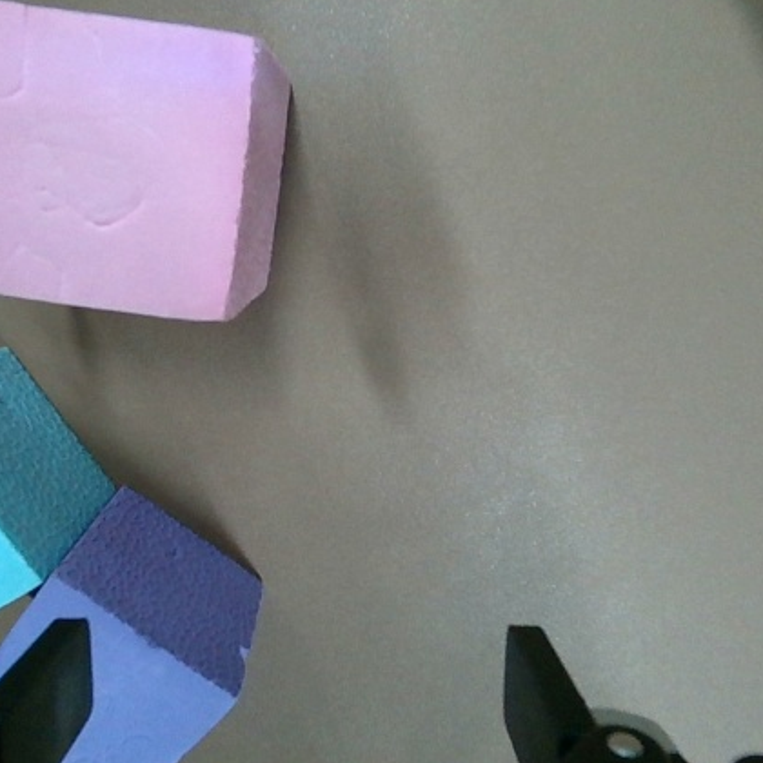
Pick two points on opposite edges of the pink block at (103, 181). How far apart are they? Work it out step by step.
True size: about 6.0 cm
Edges: (88, 306), (124, 19)
Size in the image = sqrt((124 - 88)^2 + (306 - 19)^2) = 289 px
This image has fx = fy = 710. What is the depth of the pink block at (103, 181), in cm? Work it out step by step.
Distance from the camera = focal length * true size / size in the image = 710 * 6.0 / 289 = 14.7 cm
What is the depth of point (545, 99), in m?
0.198
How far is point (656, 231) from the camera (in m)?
0.207
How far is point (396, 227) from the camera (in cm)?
20.9
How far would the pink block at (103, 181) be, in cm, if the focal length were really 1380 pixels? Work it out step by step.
Distance from the camera = focal length * true size / size in the image = 1380 * 6.0 / 289 = 28.7 cm
